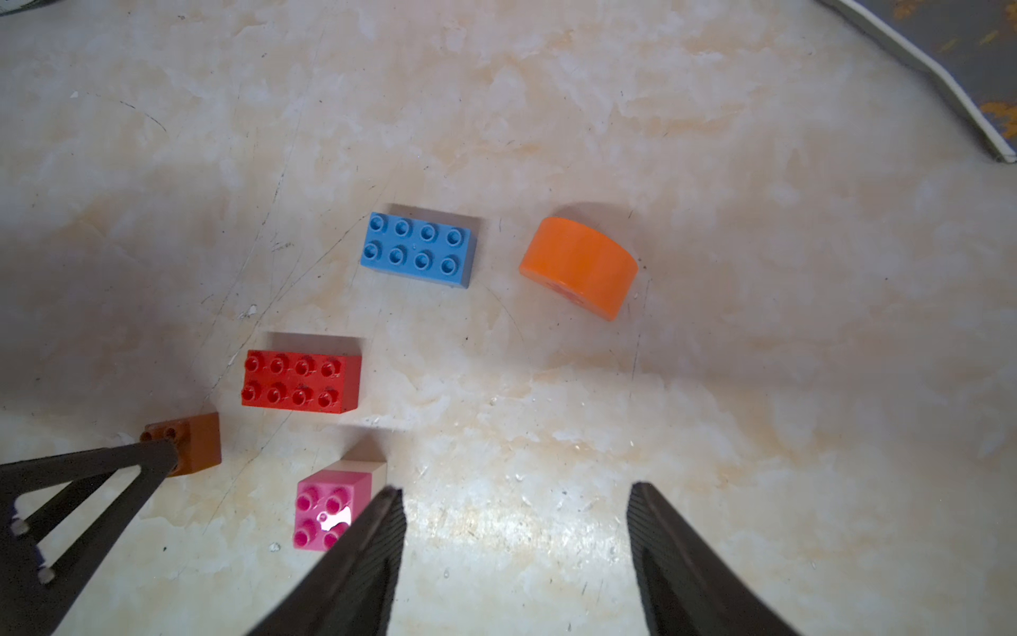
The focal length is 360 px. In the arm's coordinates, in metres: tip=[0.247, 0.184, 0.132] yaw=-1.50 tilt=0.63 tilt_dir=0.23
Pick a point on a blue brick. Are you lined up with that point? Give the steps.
Blue brick: at (421, 250)
Spot straight below the gripper: (536, 436)
Offset right in the picture: about -0.068 m
Offset up in the picture: about 0.103 m
Picture right, in the arm's axes = (cos(yaw), sin(yaw)) = (cos(-1.50), sin(-1.50)) = (0.071, -0.997)
Picture up, in the arm's axes = (-sin(yaw), cos(yaw)) = (0.997, 0.071)
Move = offset right * picture right + offset up * picture up = -0.068 * (0.071, -0.997) + 0.103 * (0.997, 0.071) = (0.098, 0.075) m
Goal = tip + move = (0.247, 0.184) + (0.098, 0.075) = (0.345, 0.259) m
Length of the move = sqrt(0.098^2 + 0.075^2) = 0.123 m
Lined up (within 0.02 m)? 0.123 >= 0.02, so no
